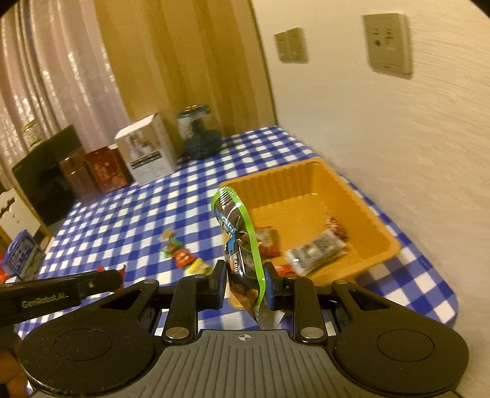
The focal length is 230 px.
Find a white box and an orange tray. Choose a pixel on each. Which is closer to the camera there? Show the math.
White box: pixel (145, 147), depth ≈ 63.1 cm
Orange tray: pixel (293, 198), depth ≈ 46.3 cm
Depths: 46.3 < 63.1
Closer to the camera: orange tray
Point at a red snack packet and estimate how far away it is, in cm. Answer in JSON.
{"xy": [182, 257], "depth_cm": 38.6}
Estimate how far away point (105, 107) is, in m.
1.321
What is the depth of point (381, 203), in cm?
37.2
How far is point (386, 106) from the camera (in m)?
0.271
